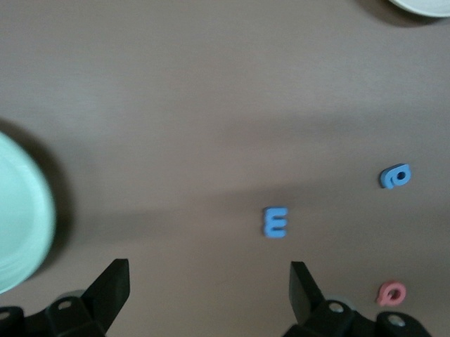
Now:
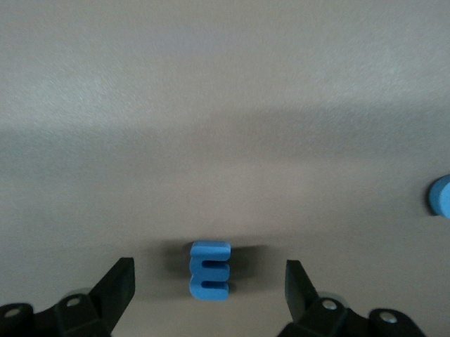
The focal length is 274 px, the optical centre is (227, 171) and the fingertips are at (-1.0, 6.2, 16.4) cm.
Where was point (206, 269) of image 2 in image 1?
[274, 220]
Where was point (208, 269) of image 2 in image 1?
[275, 221]
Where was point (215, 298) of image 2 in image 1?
[279, 235]
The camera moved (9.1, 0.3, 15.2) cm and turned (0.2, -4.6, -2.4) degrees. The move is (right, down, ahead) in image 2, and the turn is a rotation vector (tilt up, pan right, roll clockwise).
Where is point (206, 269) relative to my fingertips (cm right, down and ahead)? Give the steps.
In image 1: (274, 220)
Lens distortion: small
Corrected for the turn = (274, 220) rotated by (-0.2, 4.6, 2.4) degrees = (295, 224)
Disparity in x = 295 - 206 = 89 px
Pixels from centre = 295 - 227 = 68 px
Depth = (focal length * move right - pixels from centre * move ahead) / disparity = (274 * 9.1 - 68 * 15.2) / 89 = (2493.4 - 1033.6) / 89 = 1459.8 / 89 = 16.4 cm
Right of the camera = (x - centre x) * depth / focal length = (206 - 227) * 16.4 / 274 = -1.3 cm
Down from the camera = (y - centre y) * depth / focal length = (269 - 171) * 16.4 / 274 = 5.9 cm
From the fingertips = (right, down, depth) - fingertips = (-1.3, 5.9, 16.4) - (-1.0, 6.2, 16.4) = (-0.3, -0.3, 0.0) cm
Would the fingertips close on that exact spot? yes
